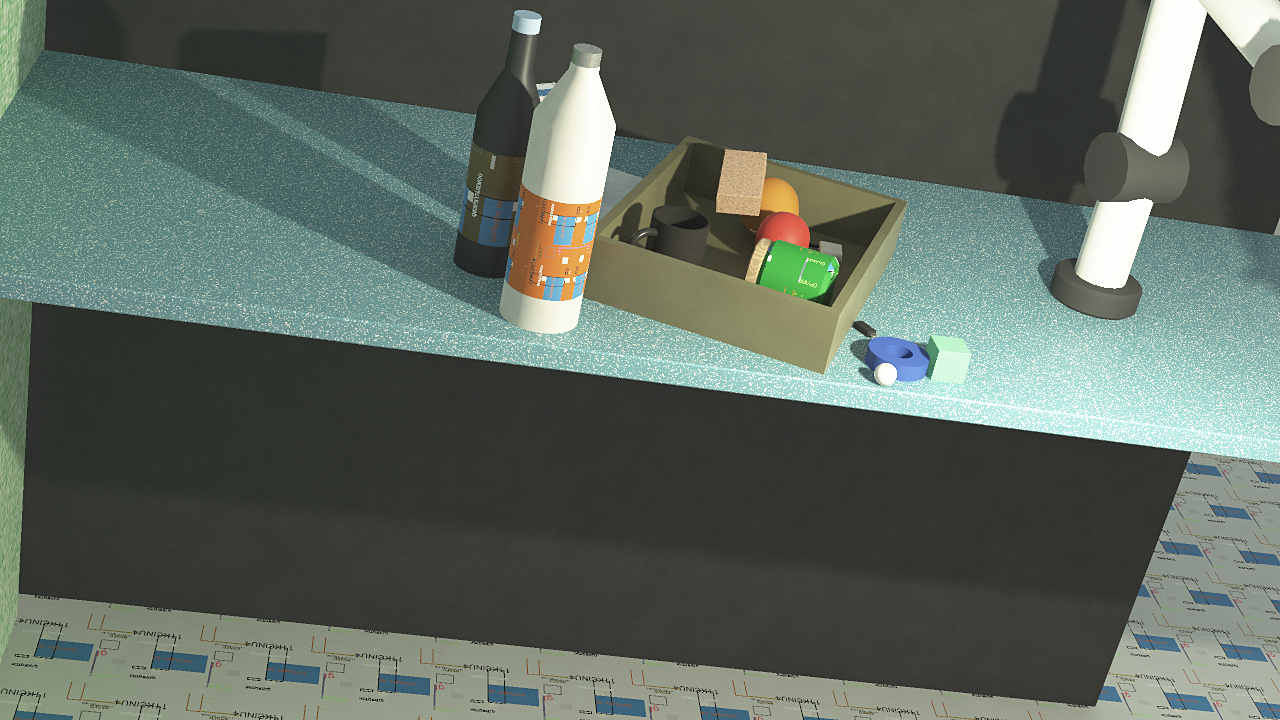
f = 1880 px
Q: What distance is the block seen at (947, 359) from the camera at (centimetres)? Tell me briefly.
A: 211 centimeters.
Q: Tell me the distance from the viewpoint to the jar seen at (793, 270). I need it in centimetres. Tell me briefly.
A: The depth is 213 centimeters.
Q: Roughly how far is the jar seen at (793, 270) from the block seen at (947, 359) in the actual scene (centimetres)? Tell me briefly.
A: approx 20 centimeters
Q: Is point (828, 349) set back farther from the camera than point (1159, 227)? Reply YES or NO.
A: NO
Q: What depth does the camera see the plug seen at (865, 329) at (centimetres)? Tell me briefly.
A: I'd estimate 219 centimeters.
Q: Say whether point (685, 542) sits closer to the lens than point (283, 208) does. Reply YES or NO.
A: NO
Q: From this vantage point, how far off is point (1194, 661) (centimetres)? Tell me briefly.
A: I'd say 346 centimeters.
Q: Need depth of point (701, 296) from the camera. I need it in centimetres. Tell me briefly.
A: The depth is 209 centimeters.
